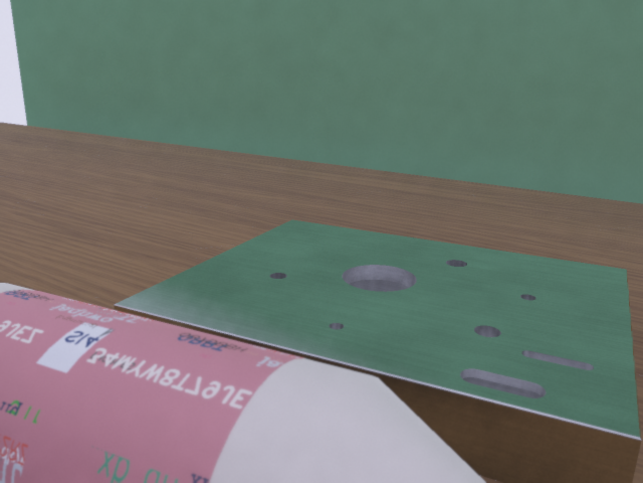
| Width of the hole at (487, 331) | 1.1 centimetres |
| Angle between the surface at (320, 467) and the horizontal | 43 degrees |
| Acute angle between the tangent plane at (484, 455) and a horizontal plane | 90 degrees |
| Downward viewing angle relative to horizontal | 17 degrees |
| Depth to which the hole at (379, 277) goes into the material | 0.9 centimetres |
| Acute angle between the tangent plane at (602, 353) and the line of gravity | 90 degrees |
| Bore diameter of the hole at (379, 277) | 3.9 centimetres |
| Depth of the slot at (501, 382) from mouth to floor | 0.4 centimetres |
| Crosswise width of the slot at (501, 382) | 1.1 centimetres |
